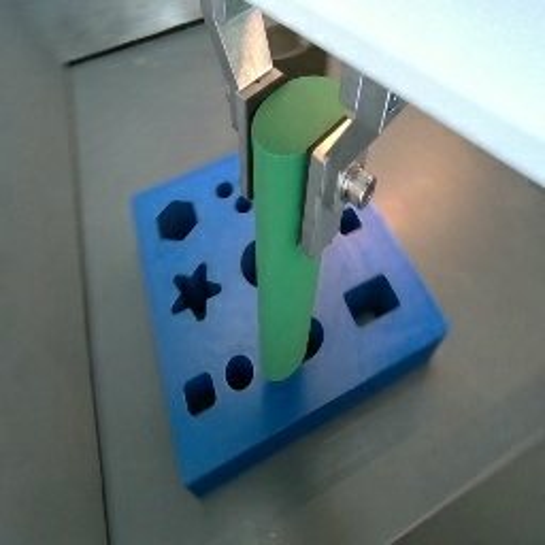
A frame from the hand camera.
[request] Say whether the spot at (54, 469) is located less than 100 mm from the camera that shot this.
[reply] No.
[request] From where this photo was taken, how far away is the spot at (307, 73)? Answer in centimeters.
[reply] The spot at (307, 73) sits about 46.2 cm away.
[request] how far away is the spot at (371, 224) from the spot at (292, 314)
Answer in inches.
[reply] 6.5 in
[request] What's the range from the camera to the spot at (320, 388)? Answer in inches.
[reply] The depth is 10.0 in.
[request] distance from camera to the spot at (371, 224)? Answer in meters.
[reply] Around 0.320 m.
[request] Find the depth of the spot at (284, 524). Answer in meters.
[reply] Its depth is about 0.261 m.
